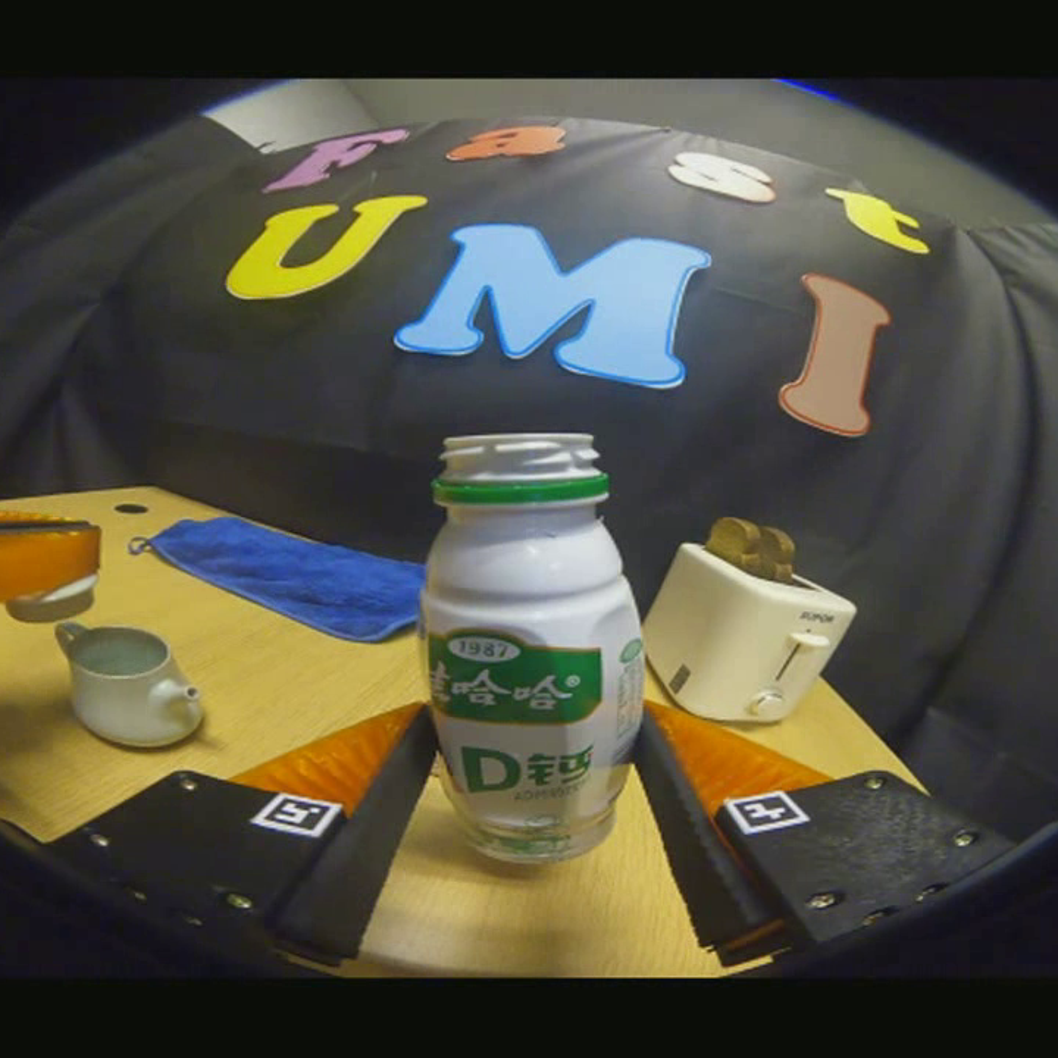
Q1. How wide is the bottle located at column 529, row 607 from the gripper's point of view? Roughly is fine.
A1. Somewhere near 5 centimetres.

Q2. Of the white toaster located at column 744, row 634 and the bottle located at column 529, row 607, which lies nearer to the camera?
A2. The bottle is closest.

